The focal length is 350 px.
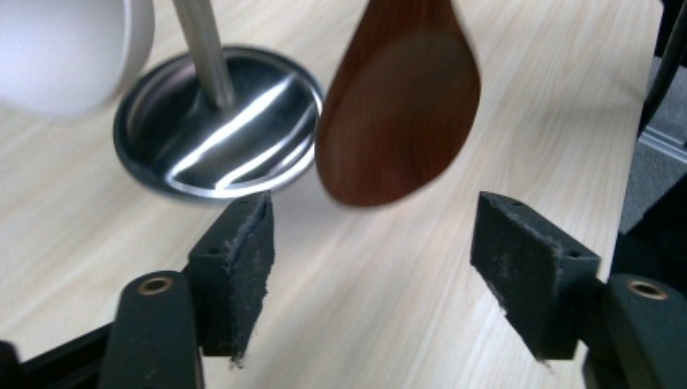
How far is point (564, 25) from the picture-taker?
34.9 cm

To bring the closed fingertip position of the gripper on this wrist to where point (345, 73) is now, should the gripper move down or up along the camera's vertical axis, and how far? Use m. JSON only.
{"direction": "up", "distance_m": 0.047}

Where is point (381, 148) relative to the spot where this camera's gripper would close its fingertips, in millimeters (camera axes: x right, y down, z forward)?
(6, -26, 28)

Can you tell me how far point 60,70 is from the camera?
0.109 metres

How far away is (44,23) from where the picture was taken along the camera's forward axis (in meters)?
0.112

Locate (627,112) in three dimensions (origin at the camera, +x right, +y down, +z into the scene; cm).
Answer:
(23.8, -6.9, 29.3)

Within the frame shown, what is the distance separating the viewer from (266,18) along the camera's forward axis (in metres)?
0.315

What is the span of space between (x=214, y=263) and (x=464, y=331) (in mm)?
166

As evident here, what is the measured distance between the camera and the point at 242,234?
7.8 cm

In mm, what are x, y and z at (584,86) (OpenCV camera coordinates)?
(210, -94, 305)

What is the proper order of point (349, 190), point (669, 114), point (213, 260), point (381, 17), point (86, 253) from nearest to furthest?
point (213, 260) → point (381, 17) → point (349, 190) → point (86, 253) → point (669, 114)

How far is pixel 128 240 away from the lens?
0.201 metres

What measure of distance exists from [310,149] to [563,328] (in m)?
0.192

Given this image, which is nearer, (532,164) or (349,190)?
(349,190)

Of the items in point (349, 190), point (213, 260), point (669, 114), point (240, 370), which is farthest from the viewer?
point (669, 114)

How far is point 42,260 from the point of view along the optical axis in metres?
0.191

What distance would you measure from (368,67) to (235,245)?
0.073m

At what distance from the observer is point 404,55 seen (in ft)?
0.380

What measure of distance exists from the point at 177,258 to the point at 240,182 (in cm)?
5.8

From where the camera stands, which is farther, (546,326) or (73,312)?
(73,312)

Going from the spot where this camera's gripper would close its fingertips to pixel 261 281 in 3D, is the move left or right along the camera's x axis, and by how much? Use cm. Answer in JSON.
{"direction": "left", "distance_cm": 3.0}

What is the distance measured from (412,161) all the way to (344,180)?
3.1 centimetres

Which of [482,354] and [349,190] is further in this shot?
[482,354]

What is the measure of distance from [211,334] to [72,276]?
0.550 ft

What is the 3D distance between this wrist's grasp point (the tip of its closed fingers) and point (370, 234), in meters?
0.105

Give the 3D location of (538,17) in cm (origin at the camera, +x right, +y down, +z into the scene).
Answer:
(19.7, -18.0, 35.3)

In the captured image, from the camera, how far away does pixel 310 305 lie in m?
0.192
